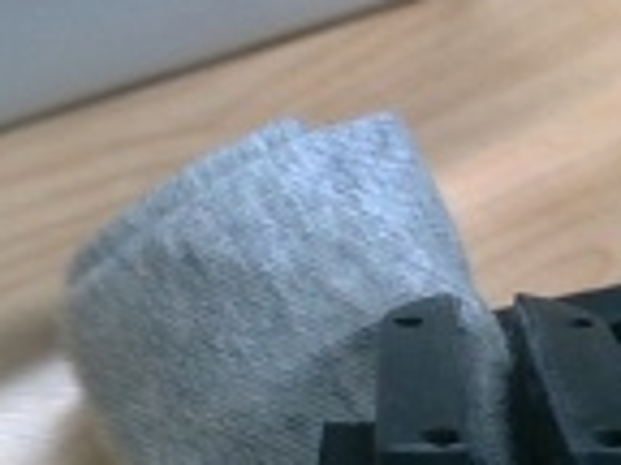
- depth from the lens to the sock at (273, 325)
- Looks like 3.7 in.
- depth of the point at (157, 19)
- Looks like 6.8 in.
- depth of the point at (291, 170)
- Looks like 3.8 in.
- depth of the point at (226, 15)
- Looks like 7.4 in.
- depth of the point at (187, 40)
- Looks like 7.3 in.
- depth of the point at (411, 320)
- Looks like 3.6 in.
